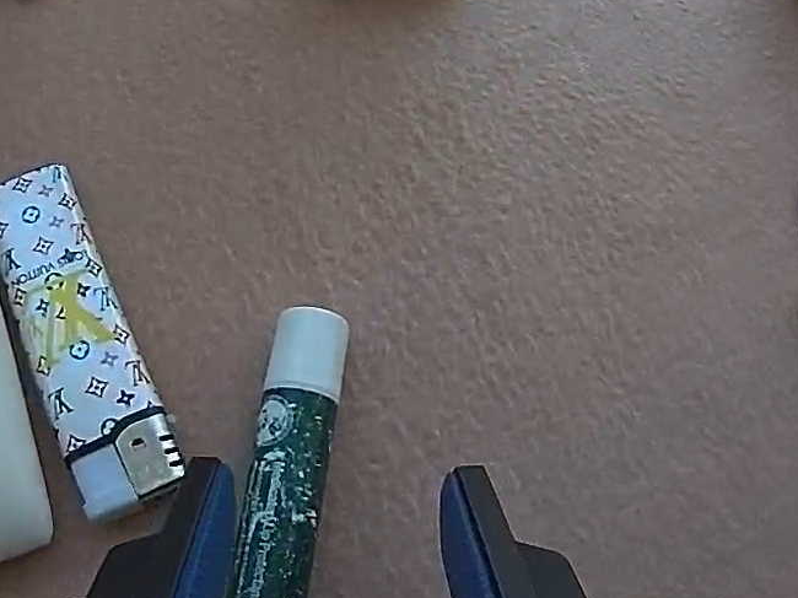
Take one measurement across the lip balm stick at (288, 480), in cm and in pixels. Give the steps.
True span ≈ 1.4 cm
Edges: (248, 474), (323, 486)
Apparent span = √((323 - 248)² + (486 - 474)²) = 76 px
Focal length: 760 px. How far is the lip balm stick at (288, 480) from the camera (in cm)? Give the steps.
Depth = focal length · true span / apparent span = 760 · 1.4 / 76 = 14.0 cm
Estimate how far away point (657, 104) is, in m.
0.22
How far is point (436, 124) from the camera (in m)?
0.20
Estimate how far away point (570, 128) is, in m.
0.21
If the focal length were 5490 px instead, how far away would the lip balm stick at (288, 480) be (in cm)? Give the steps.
Depth = focal length · true span / apparent span = 5490 · 1.4 / 76 = 101.1 cm
